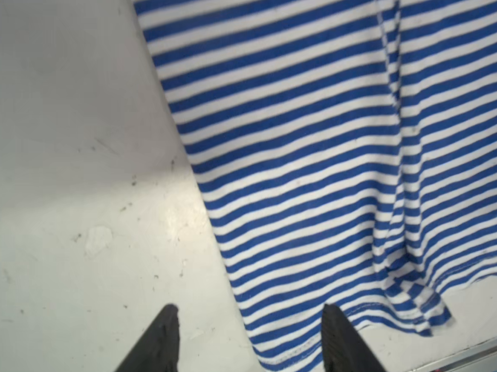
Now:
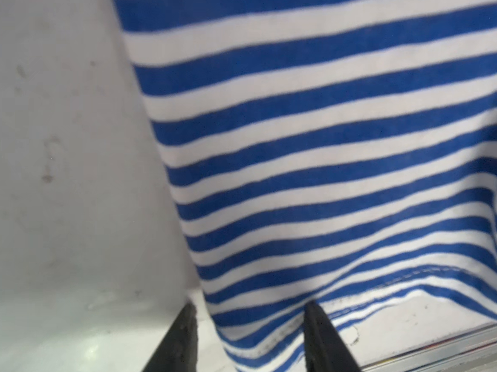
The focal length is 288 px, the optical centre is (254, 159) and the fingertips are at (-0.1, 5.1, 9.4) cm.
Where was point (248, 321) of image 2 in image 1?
[269, 339]
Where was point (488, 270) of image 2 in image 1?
[388, 302]
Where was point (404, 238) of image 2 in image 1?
[343, 289]
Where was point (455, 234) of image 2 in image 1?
[370, 284]
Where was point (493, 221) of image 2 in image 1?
[379, 278]
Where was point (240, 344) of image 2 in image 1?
[266, 354]
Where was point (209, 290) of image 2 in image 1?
[247, 322]
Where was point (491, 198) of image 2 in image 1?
[372, 263]
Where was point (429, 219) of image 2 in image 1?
[352, 277]
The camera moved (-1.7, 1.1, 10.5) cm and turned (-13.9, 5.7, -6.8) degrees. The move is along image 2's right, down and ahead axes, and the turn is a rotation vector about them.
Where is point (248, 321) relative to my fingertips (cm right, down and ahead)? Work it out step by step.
In image 1: (269, 339)
Lens distortion: small, but non-square pixels can throw off triangulation
Depth by eye ≈ 8.6 cm
Right of the camera ≈ -0.2 cm
Down from the camera ≈ 4.5 cm
From the fingertips = (right, down, depth) - fingertips = (-0.2, 4.5, 8.6) - (-0.1, 5.1, 9.4) = (-0.1, -0.6, -0.8) cm
Is that point where the fingertips would close? yes
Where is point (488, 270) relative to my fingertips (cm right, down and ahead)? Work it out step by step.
In image 1: (388, 302)
Lens distortion: small
Corrected for the turn = (388, 302) rotated by (13.9, -5.7, 6.8) degrees = (333, 231)
Disparity in x = 333 - 488 = -155 px
Pixels from centre = 333 - 254 = 79 px
Depth = (focal length * move right - pixels from centre * move ahead) / disparity = (288 * (-1.7) - 79 * 10.5) / (-155) = (-489.6 - 829.5) / (-155) = -1319.1 / (-155) = 8.5 cm
Right of the camera ≈ 7.0 cm
Down from the camera ≈ 3.1 cm
From the fingertips = (right, down, depth) - fingertips = (7.0, 3.1, 8.5) - (-0.1, 5.1, 9.4) = (7.1, -2.0, -0.9) cm
Is that point where the fingertips would close? no
